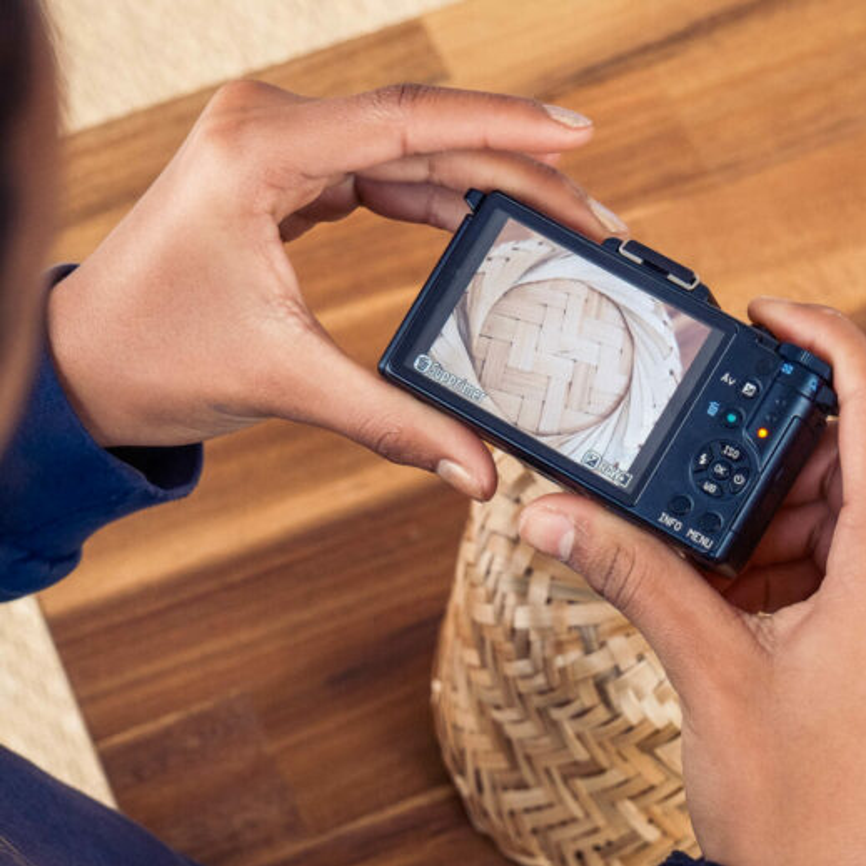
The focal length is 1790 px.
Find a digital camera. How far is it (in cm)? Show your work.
Position in the image: (614, 377)
Edge pixels: (431, 274), (795, 478)
Apparent size = √((795 − 431)² + (478 − 274)²) = 417 px
True size ≈ 11.0 cm
Depth = focal length × true size / apparent size = 1790 × 11.0 / 417 = 47.2 cm
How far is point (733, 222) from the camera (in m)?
0.663
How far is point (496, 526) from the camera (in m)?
0.525
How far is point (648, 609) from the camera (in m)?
0.438
